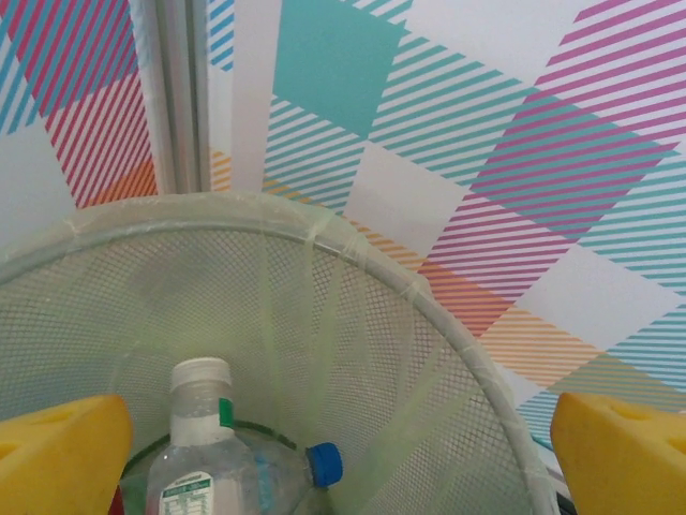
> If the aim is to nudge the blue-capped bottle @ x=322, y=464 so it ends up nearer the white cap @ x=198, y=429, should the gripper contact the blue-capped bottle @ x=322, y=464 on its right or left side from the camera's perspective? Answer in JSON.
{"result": "right"}
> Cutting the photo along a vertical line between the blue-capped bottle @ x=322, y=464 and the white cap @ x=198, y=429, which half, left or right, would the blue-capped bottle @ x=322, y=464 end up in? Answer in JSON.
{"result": "right"}
